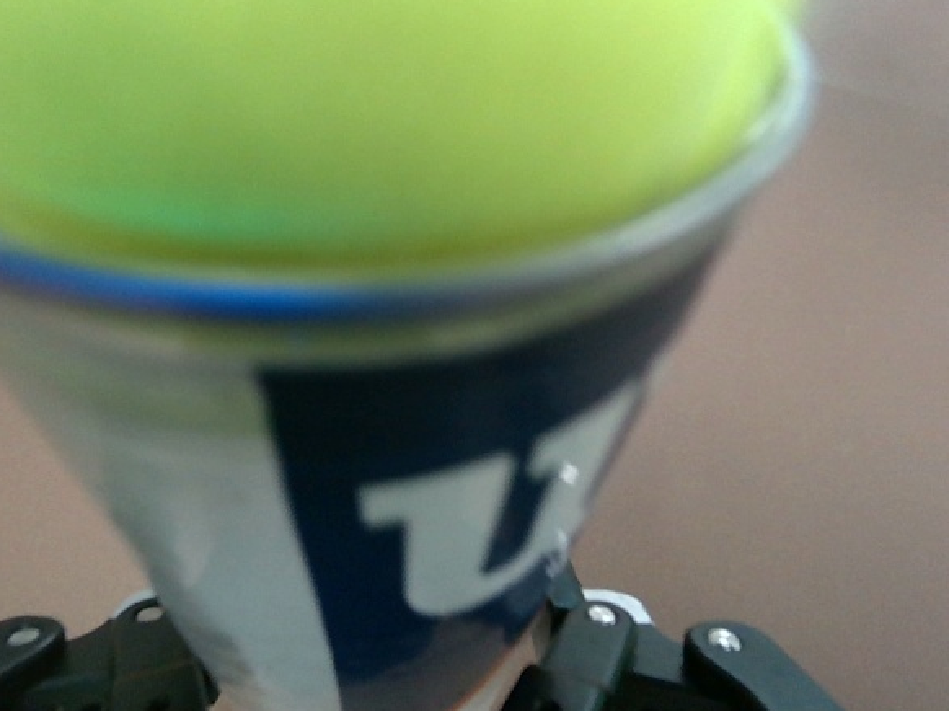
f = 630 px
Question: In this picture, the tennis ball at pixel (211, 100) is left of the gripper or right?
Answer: Left

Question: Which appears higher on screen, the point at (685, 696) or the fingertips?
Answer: The fingertips

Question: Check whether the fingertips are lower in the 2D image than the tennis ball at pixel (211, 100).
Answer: Yes

